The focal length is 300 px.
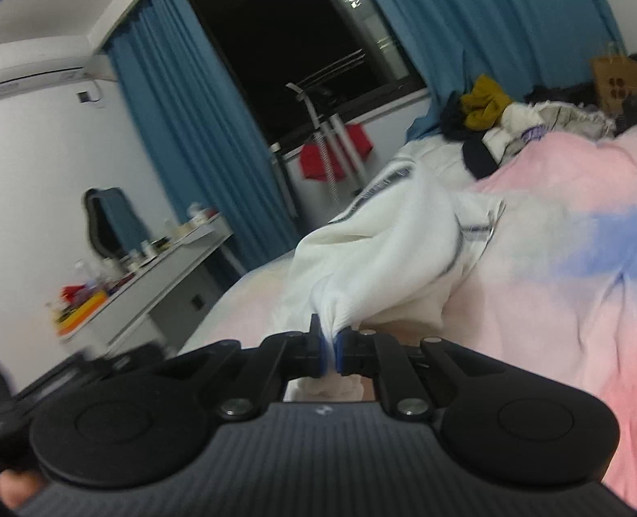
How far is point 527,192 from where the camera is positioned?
0.38 metres

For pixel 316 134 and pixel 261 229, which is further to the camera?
pixel 261 229

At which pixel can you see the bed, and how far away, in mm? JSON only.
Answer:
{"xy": [564, 280], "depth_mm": 236}

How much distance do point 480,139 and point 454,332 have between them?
91.5cm

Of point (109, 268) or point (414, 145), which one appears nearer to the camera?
point (414, 145)

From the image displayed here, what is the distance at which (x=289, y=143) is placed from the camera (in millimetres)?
1783

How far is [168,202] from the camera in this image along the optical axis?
217.2 centimetres

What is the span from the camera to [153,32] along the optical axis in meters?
1.55

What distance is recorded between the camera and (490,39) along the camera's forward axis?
983 mm

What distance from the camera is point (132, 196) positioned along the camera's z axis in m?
1.93

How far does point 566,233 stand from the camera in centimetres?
27.4

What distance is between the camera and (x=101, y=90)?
1.71 m

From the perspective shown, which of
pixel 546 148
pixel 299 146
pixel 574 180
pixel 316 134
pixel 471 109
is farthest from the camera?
pixel 299 146

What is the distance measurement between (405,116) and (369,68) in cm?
40.9

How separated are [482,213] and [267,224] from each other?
161.4 cm

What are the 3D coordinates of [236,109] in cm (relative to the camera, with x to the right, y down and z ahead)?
(-51.2, -91.5, 165.9)

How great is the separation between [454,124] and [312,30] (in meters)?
1.11

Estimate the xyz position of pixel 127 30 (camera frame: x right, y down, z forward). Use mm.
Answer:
(-1637, -1899, 1605)
